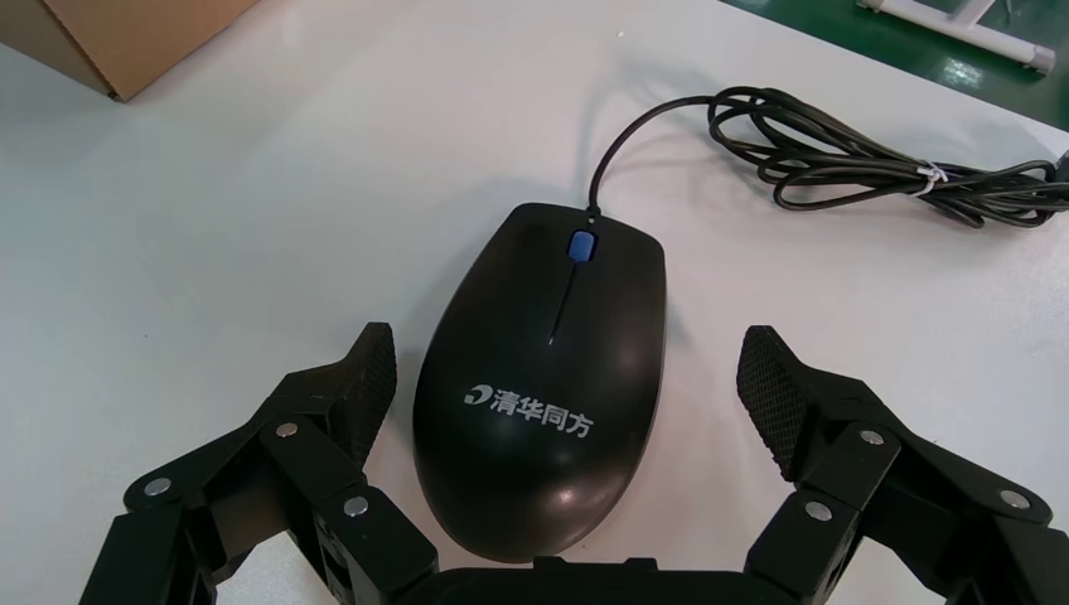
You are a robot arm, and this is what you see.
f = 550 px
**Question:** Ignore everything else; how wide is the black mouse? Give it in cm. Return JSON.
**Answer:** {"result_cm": 6}

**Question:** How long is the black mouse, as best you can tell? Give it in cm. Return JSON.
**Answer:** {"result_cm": 10}

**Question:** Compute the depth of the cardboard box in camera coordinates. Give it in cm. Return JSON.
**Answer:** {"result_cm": 21}

